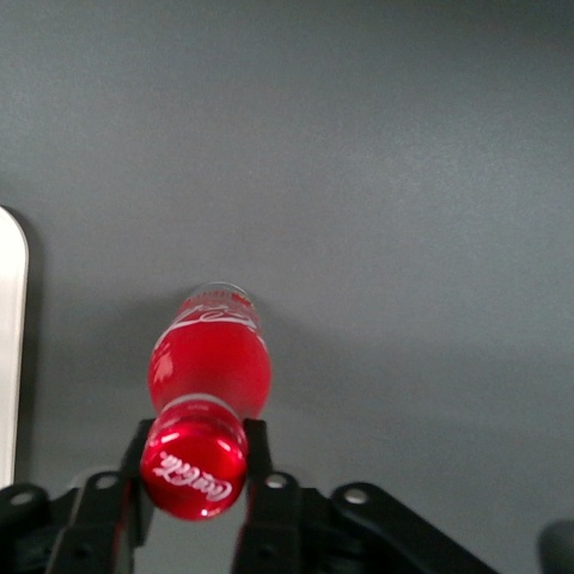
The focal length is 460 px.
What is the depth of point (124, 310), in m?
0.291
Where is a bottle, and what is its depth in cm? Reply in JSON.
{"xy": [211, 364], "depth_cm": 16.4}
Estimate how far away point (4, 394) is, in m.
0.295
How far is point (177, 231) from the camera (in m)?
0.285
